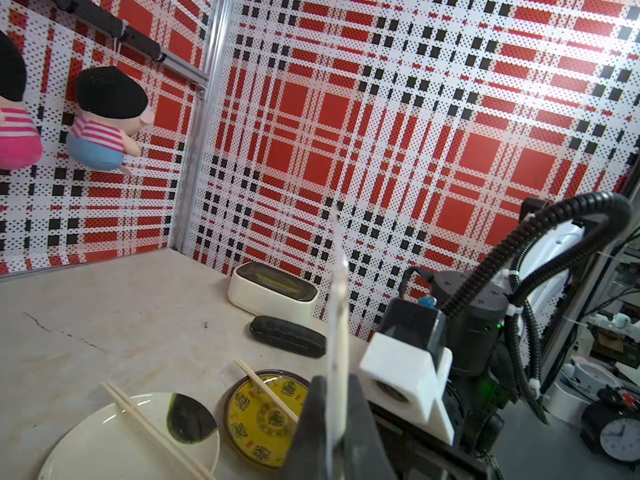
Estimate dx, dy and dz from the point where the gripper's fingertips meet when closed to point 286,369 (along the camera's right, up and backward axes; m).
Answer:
(-0.063, -0.163, -0.383)

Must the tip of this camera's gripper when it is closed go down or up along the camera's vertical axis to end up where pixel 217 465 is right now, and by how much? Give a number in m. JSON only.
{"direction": "down", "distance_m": 0.187}

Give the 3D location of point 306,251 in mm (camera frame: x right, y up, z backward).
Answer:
(-34, -28, -746)

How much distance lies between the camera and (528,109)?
551 millimetres

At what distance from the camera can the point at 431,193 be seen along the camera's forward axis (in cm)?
63.0

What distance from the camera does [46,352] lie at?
379mm

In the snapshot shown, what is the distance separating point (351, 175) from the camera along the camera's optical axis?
2.241 feet

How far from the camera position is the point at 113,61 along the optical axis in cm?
54.6

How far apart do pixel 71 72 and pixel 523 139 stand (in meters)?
0.89

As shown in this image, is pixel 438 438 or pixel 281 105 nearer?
pixel 438 438

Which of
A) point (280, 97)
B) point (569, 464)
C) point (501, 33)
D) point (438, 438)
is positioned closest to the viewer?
point (438, 438)

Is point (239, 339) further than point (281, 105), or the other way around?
point (281, 105)

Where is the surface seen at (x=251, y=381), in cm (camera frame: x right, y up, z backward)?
(-10.2, -19.9, -41.5)

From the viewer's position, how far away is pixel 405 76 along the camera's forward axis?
2.017 feet

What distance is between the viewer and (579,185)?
541 millimetres

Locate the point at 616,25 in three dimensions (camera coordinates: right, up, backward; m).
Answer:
(0.576, 0.392, -0.492)

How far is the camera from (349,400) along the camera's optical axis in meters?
0.07

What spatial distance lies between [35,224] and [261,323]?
46.5cm

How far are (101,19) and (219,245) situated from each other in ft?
1.68

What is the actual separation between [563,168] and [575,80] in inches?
6.51

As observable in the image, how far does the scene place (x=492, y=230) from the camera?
60.2cm

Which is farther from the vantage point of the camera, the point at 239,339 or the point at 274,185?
the point at 274,185

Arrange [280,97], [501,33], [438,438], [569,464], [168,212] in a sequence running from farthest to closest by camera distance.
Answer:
1. [168,212]
2. [280,97]
3. [501,33]
4. [569,464]
5. [438,438]

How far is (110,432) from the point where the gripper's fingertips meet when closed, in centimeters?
34.5

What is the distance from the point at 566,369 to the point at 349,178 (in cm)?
67.8

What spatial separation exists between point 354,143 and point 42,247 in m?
0.69

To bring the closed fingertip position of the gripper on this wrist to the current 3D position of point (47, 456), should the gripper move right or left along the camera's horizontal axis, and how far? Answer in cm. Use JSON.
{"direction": "left", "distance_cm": 27.1}
